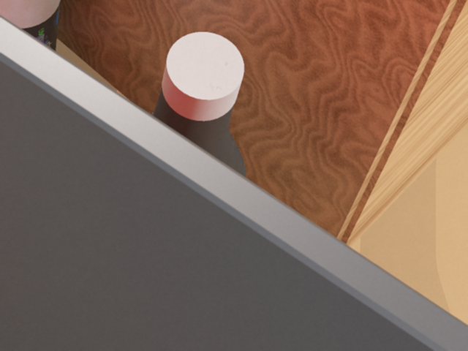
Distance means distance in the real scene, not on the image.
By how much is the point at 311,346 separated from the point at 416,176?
573 millimetres

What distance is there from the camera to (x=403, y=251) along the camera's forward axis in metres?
0.880

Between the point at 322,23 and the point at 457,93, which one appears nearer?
the point at 322,23

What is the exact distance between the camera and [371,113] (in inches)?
29.02

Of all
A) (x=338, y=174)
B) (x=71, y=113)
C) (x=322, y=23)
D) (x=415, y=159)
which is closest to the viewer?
(x=71, y=113)

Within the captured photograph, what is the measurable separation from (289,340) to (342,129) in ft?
1.430

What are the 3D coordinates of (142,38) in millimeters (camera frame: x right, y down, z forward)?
(-46, -69, 838)

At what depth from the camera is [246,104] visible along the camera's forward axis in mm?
810

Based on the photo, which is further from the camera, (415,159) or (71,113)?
(415,159)

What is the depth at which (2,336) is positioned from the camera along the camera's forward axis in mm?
434

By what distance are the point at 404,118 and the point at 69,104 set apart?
43.8 centimetres

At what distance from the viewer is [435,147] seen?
2.870 ft

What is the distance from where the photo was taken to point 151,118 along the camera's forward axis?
311mm

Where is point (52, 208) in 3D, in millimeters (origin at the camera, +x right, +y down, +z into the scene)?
(-38, 7, 352)

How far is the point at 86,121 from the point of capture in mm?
311

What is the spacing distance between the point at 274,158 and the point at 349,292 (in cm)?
52.6

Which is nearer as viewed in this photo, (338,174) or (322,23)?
(322,23)

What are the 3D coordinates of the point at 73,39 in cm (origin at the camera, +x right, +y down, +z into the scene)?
(-8.6, -7.2, 89.5)

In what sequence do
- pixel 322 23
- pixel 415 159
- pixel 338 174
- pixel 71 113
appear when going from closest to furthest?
1. pixel 71 113
2. pixel 322 23
3. pixel 338 174
4. pixel 415 159

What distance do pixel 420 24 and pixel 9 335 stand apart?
289mm

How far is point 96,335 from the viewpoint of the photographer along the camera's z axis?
393 millimetres

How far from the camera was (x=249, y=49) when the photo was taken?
2.535ft

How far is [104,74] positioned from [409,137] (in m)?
0.198
